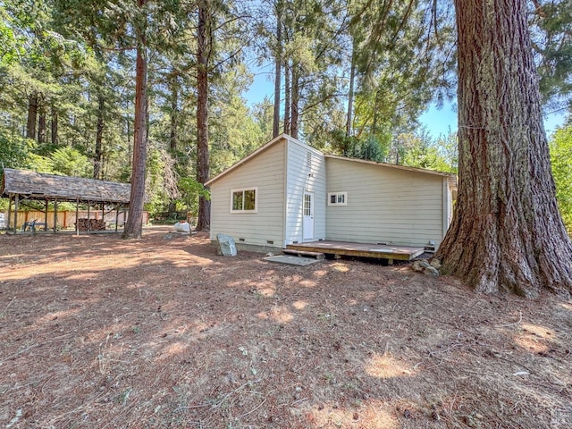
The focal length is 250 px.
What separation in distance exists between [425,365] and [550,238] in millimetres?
3621

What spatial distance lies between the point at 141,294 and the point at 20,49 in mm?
8006

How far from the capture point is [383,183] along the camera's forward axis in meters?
8.45

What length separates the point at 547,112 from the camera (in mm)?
6641

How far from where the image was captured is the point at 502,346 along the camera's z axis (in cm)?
252

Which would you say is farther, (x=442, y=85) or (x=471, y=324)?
(x=442, y=85)

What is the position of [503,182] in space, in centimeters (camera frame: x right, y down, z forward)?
(362, -53, 416)

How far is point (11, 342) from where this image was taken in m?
2.46

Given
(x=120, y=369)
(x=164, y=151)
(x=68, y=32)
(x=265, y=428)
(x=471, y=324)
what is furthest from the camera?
(x=164, y=151)

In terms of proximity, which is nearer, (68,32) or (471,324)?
(471,324)

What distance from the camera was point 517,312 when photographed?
325cm

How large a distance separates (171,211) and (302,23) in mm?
21325

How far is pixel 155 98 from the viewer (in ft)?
61.9

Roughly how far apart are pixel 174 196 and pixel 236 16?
10807mm

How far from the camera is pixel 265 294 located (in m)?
4.11

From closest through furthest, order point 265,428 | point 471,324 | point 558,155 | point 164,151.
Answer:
1. point 265,428
2. point 471,324
3. point 558,155
4. point 164,151

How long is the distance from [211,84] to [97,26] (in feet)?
24.3

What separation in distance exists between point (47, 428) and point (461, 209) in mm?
5846

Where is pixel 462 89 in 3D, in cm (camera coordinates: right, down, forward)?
(336, -237, 475)

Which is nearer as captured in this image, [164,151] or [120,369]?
[120,369]

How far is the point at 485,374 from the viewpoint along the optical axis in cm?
208

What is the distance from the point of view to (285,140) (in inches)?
308

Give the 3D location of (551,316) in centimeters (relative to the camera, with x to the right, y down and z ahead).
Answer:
(333, 128, 312)
